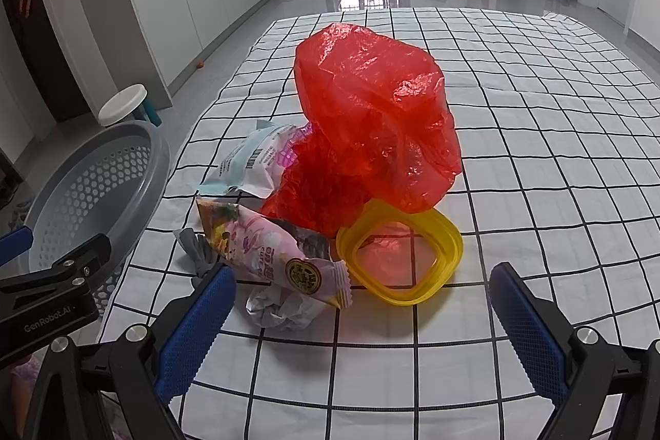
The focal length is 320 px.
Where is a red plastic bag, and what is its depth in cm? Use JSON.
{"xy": [382, 138], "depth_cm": 14.3}
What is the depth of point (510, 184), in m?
0.24
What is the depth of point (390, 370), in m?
0.15
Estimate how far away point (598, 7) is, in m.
2.20
